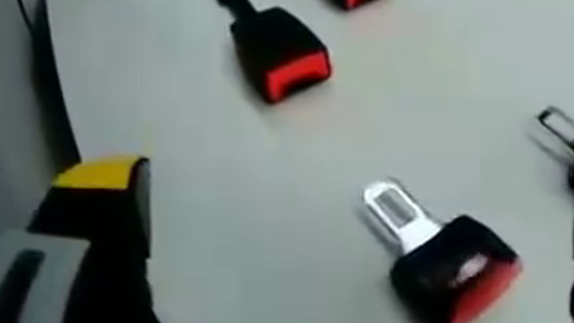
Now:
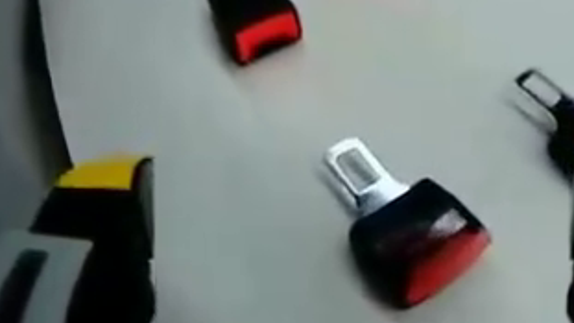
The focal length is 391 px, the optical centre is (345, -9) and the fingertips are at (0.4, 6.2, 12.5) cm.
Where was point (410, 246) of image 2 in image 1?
[453, 280]
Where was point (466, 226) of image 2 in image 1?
[502, 257]
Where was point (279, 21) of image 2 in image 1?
[309, 61]
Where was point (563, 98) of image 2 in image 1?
out of view
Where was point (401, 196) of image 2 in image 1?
[440, 232]
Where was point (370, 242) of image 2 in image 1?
[413, 277]
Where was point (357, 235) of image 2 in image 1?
[399, 271]
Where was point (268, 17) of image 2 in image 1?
[298, 57]
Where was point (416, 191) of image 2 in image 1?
[454, 227]
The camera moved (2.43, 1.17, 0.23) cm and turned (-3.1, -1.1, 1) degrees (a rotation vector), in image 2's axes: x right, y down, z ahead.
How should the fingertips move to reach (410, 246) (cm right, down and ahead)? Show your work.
In image 1: (453, 280)
Lens distortion: too large to triangulate
Depth ~ 12.8 cm
Right of the camera ~ 2.5 cm
Down from the camera ~ 10.0 cm
Offset = (right, down, depth) - fingertips = (2.5, 10.0, 12.8) - (0.4, 6.2, 12.5) = (2.1, 3.8, 0.3) cm
Would closing now pinch that exact spot? no
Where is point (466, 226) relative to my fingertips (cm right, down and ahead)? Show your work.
In image 1: (502, 257)
Lens distortion: too large to triangulate
Depth ~ 13.2 cm
Right of the camera ~ 4.9 cm
Down from the camera ~ 9.5 cm
Offset = (right, down, depth) - fingertips = (4.9, 9.5, 13.2) - (0.4, 6.2, 12.5) = (4.5, 3.3, 0.7) cm
Would closing now pinch that exact spot? no
